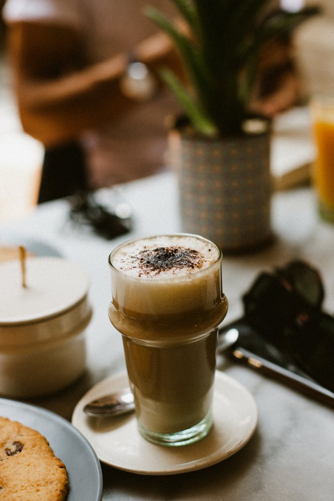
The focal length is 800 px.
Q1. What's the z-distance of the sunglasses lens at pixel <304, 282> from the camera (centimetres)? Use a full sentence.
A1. Looking through the camera, the sunglasses lens at pixel <304, 282> is about 60cm away.

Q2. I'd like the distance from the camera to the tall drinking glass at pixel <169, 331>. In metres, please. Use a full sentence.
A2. The range from the camera to the tall drinking glass at pixel <169, 331> is 0.48m.

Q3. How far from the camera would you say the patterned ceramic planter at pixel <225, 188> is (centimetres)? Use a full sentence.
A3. From the lens, the patterned ceramic planter at pixel <225, 188> is about 75cm away.

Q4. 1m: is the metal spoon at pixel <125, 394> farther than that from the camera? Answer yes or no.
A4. No.

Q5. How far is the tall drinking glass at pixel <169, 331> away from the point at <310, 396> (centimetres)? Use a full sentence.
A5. The tall drinking glass at pixel <169, 331> and the point at <310, 396> sit about 13cm from each other.

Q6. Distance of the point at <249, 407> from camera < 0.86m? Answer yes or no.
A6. Yes.

